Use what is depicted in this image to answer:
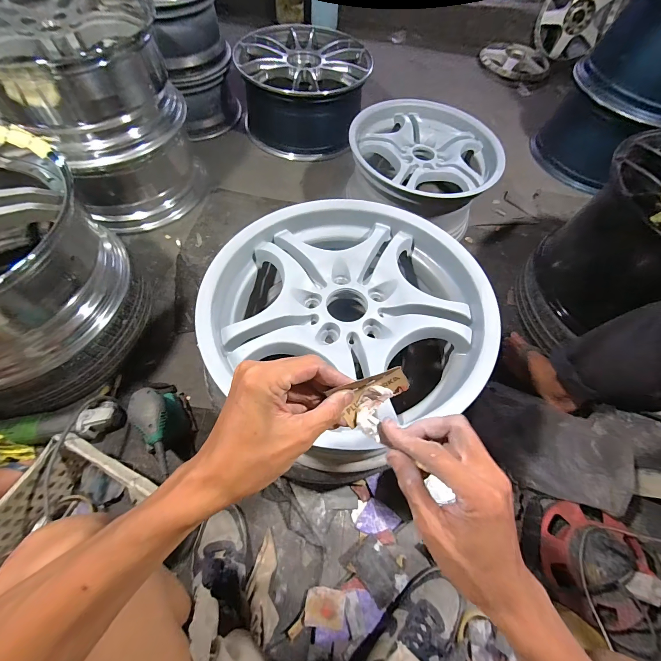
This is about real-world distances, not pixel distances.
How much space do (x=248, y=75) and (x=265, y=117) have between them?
194 millimetres

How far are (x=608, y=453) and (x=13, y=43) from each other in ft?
5.207

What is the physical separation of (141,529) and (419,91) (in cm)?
196.8

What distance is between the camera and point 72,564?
206mm

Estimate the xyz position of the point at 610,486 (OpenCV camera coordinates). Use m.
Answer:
(0.555, 0.309, 0.615)

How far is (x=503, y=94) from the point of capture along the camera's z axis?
57.22 inches

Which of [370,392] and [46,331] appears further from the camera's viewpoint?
[46,331]

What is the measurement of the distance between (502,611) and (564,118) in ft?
5.339

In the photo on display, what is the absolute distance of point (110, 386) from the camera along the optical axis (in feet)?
2.575

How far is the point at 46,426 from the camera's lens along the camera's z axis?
69.4 centimetres

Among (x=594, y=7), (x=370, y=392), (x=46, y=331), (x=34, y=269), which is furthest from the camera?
(x=594, y=7)

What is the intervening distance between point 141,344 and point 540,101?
6.245ft

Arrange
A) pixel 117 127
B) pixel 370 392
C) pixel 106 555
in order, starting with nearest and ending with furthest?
pixel 106 555, pixel 370 392, pixel 117 127

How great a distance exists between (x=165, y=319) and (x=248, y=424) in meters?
0.777

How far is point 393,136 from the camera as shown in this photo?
0.948m

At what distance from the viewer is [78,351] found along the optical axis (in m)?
0.665

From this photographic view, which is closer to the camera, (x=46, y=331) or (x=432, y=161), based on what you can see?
(x=46, y=331)

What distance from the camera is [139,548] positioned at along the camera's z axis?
0.656 feet

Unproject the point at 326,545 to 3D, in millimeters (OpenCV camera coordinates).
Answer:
(-10, 456, 658)

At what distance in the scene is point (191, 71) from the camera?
1122 millimetres

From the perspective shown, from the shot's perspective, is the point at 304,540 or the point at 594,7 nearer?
the point at 304,540

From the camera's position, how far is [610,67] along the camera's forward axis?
1.023m

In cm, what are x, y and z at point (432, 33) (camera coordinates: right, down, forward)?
(52.7, -154.4, 161.1)
